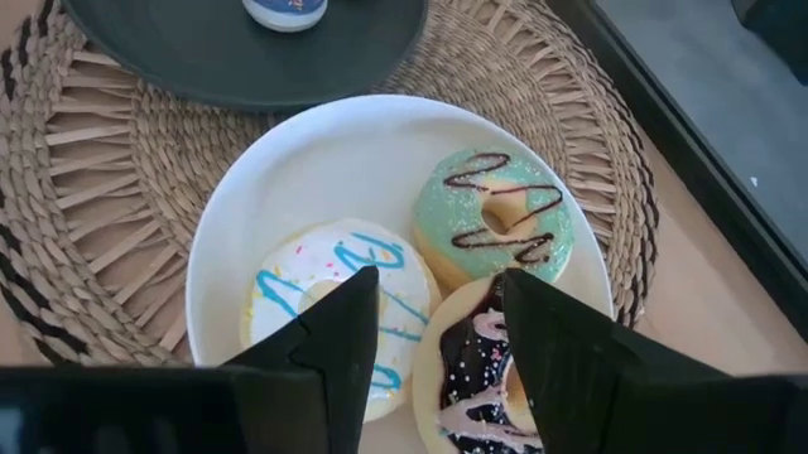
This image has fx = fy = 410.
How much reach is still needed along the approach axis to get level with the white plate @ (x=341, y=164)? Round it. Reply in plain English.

In the gripper's forward direction, the gap from the tips to the white plate @ (x=341, y=164) measures 5 in.

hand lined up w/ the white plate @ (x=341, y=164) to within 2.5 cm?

No.

